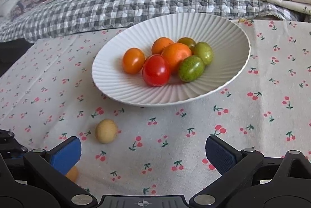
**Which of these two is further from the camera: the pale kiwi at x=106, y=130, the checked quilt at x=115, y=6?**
checked quilt

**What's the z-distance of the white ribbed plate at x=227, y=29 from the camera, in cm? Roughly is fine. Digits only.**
28

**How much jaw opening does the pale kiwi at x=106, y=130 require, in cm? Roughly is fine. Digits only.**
3

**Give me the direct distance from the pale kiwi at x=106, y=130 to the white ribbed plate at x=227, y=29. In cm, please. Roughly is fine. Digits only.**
22

